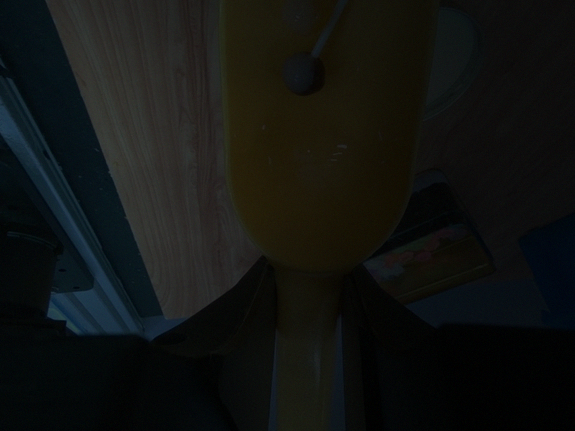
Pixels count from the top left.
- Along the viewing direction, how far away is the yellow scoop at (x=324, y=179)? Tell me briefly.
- Its depth is about 120 mm.
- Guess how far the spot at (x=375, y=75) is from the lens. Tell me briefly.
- Its depth is about 110 mm.
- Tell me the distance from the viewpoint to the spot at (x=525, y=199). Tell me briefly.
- Around 402 mm.
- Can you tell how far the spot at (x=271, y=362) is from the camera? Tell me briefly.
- That's 114 mm.
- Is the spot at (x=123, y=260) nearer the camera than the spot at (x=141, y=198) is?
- no
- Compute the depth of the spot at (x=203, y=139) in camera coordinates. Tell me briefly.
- Looks like 260 mm.
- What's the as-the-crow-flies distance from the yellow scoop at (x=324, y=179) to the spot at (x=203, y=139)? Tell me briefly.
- Around 160 mm, point to point.
